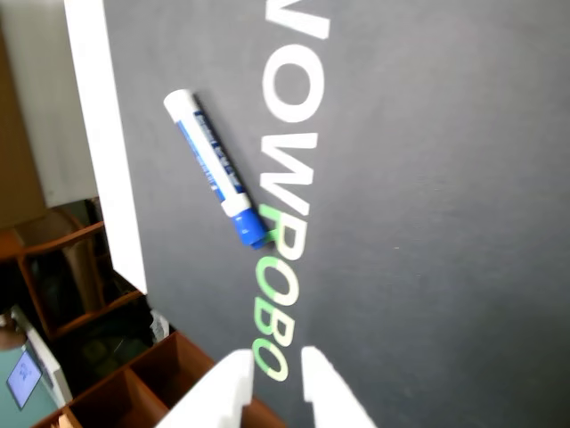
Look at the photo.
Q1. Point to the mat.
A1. (427, 224)

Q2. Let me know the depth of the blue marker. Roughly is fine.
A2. about 21 centimeters

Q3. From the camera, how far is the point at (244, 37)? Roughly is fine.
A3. about 18 centimeters

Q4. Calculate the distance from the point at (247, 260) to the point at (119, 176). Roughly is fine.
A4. about 19 centimeters

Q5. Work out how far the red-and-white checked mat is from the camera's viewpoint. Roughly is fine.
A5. I can't tell, because I don't see any red-and-white checked mat.

